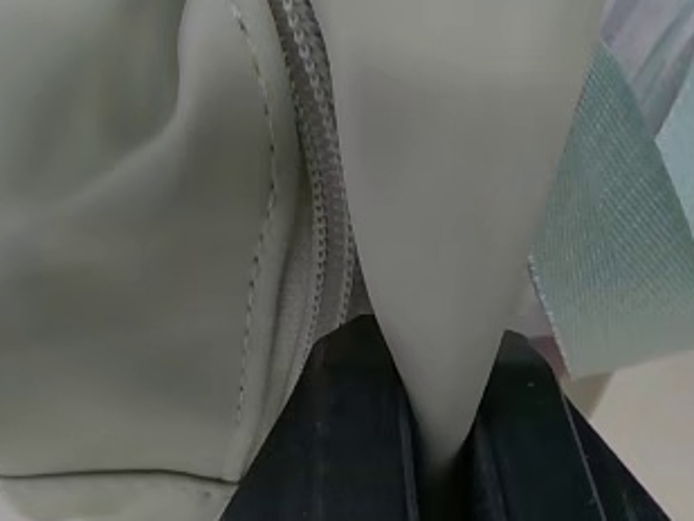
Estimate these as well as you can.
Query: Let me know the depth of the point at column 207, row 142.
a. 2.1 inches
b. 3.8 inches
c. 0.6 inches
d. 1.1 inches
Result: b.
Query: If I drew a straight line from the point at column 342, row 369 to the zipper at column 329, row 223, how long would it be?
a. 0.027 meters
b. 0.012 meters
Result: a.
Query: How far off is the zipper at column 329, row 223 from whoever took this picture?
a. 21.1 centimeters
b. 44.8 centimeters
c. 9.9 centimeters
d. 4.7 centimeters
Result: c.
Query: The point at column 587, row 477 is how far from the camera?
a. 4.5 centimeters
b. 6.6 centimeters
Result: b.
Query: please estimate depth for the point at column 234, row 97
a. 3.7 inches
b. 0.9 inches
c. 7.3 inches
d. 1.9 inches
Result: a.
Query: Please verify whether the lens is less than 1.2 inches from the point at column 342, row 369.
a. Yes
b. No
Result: b.
